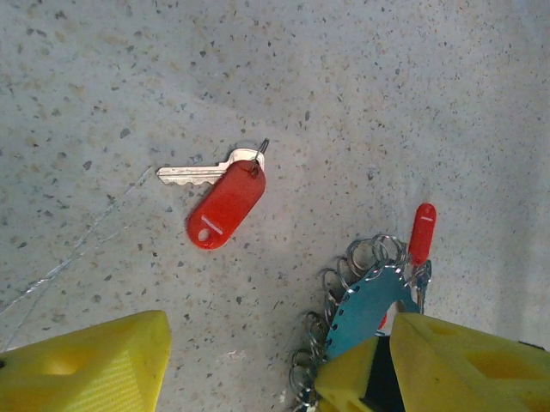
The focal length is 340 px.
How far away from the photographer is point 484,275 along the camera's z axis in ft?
1.10

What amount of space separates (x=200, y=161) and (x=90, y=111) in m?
0.05

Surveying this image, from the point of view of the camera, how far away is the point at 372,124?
21.4 centimetres

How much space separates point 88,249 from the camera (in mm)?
130

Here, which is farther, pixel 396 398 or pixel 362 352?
pixel 362 352

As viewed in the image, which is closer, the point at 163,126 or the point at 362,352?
the point at 163,126

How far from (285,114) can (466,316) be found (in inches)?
11.09

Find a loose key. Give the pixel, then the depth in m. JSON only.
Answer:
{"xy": [225, 204], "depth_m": 0.158}

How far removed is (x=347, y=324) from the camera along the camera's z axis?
211mm

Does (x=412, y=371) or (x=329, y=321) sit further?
(x=329, y=321)

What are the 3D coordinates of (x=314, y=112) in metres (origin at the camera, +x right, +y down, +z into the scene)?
(0.022, -0.052, 0.186)

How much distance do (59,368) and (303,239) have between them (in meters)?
0.14

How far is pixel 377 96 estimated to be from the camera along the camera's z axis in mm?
214

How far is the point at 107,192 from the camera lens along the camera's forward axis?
0.432 feet

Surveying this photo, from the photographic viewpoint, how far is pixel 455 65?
261mm

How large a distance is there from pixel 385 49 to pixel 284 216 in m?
0.13

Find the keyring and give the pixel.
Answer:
(369, 300)

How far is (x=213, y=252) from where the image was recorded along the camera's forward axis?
0.16 meters

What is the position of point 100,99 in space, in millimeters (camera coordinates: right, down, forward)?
(-66, -40, 127)
